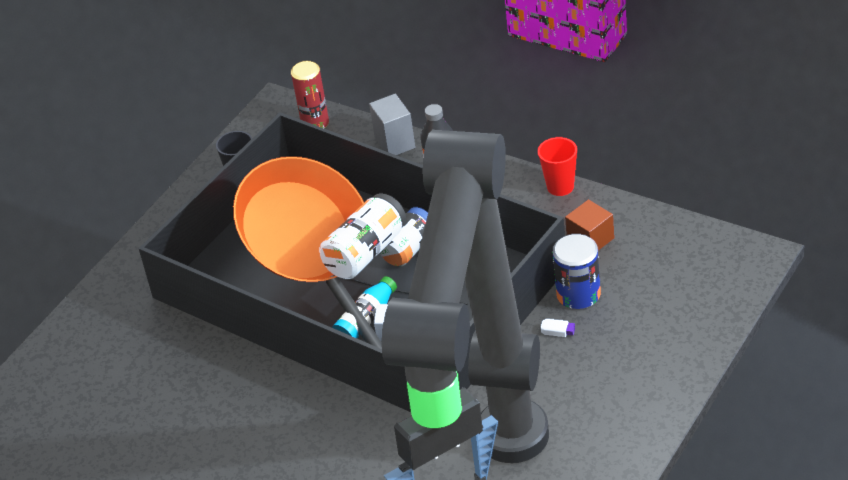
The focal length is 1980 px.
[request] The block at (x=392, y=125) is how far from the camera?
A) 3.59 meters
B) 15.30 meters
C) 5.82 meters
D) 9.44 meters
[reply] A
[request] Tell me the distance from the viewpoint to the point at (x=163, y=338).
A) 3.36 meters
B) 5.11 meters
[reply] A
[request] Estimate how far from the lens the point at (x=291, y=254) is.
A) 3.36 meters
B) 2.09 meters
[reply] A
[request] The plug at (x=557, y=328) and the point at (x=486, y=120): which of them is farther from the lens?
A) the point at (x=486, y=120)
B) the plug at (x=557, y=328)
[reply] A
